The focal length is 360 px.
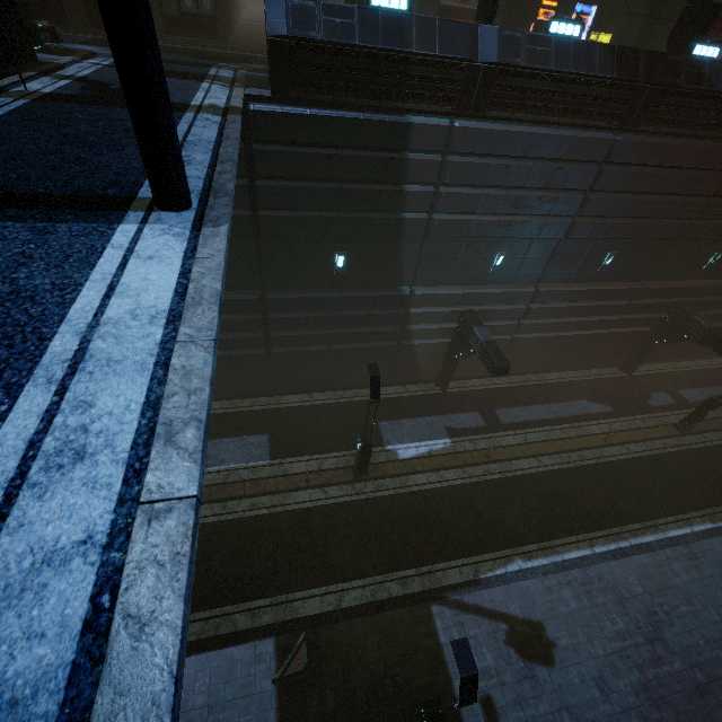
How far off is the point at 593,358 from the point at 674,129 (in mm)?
12028

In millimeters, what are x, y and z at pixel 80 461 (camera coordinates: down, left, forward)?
(555, 1542, 1985)

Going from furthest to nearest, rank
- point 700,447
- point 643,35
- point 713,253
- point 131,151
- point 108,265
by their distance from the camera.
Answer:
point 700,447 → point 713,253 → point 643,35 → point 131,151 → point 108,265

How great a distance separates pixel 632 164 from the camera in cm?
1293

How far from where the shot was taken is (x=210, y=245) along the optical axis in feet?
12.3

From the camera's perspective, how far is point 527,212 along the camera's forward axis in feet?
44.0

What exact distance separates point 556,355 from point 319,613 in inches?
684

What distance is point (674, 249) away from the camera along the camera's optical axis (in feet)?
54.2

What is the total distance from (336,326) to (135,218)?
37.6 ft

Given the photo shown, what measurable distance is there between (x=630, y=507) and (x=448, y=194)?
15105 mm

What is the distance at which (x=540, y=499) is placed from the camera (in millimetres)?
15375

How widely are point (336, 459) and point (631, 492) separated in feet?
43.3

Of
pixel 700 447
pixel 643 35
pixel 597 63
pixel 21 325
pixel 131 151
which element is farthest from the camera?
pixel 700 447

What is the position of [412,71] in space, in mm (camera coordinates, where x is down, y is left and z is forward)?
(-8141, -1444, 10156)

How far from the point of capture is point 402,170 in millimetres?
11445

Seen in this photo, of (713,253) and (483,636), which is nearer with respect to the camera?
(483,636)

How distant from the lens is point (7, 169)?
4.60 metres

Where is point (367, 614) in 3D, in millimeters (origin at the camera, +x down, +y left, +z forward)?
(8265, -202, 11781)

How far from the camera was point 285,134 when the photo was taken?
1013cm

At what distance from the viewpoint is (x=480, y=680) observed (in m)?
10.9

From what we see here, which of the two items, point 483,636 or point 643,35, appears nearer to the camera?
point 483,636

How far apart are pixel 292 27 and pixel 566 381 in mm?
20366

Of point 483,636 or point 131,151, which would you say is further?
point 483,636
